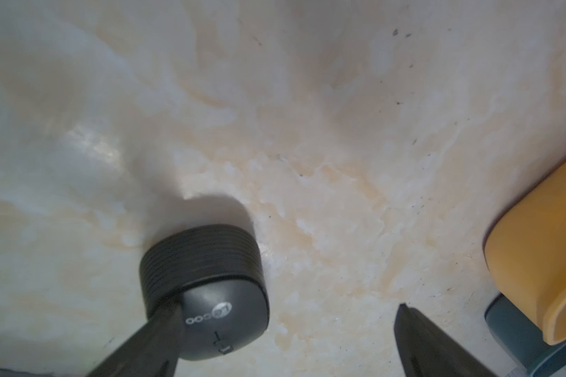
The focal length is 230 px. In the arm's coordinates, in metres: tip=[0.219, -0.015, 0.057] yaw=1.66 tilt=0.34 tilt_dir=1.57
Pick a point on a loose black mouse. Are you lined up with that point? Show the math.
Loose black mouse: at (215, 287)
Spot straight below the gripper: (260, 255)
Offset right in the image ≈ -0.024 m
Offset up in the image ≈ 0.002 m
Image right, in the arm's axes = (cos(yaw), sin(yaw)) = (cos(1.66), sin(1.66)) = (-0.089, 0.996)
Image up, in the arm's axes = (-sin(yaw), cos(yaw)) = (-0.996, -0.089)
Move = offset right · image right + offset up · image up = -0.024 · (-0.089, 0.996) + 0.002 · (-0.996, -0.089) = (0.000, -0.024) m
Target = tip + move = (0.219, -0.015) + (0.000, -0.024) = (0.219, -0.039) m
Distance to move = √(0.000² + (-0.024)²) = 0.024 m
Lined up (within 0.02 m)? 0.024 ≥ 0.02, so no
